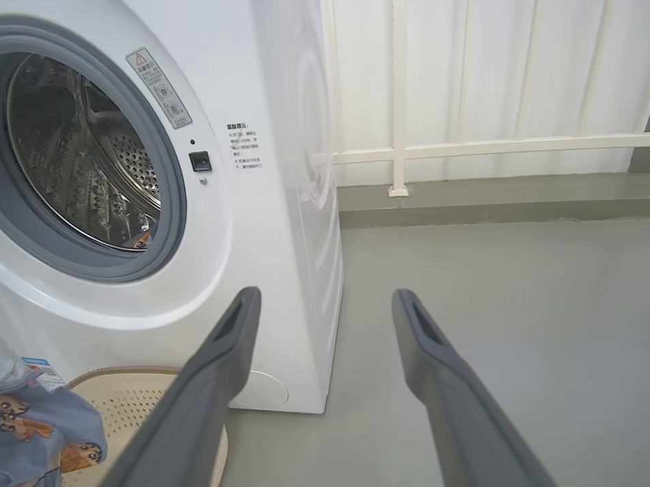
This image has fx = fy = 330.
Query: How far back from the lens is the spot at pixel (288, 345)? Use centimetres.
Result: The spot at pixel (288, 345) lies at roughly 45.9 cm from the camera.
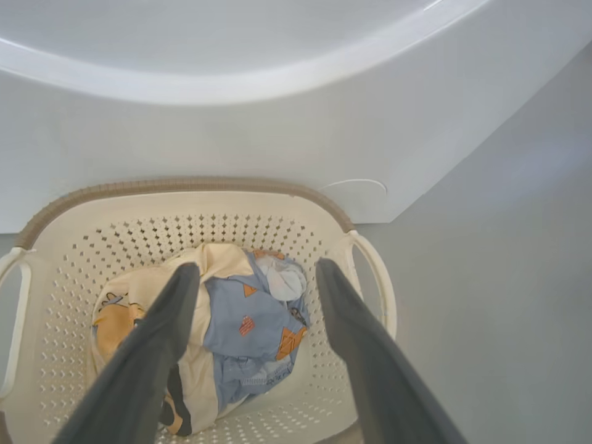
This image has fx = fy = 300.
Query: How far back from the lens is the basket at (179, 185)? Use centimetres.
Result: The basket at (179, 185) lies at roughly 27.6 cm from the camera.
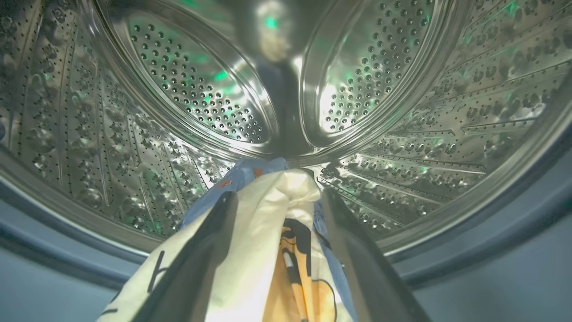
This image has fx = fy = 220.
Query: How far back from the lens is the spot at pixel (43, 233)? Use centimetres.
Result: The spot at pixel (43, 233) lies at roughly 13.7 cm from the camera.
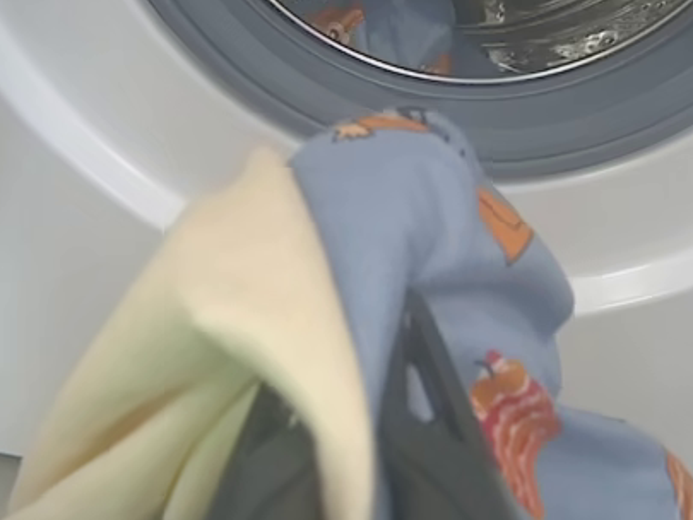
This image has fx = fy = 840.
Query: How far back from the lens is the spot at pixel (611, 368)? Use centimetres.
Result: The spot at pixel (611, 368) lies at roughly 44.6 cm from the camera.
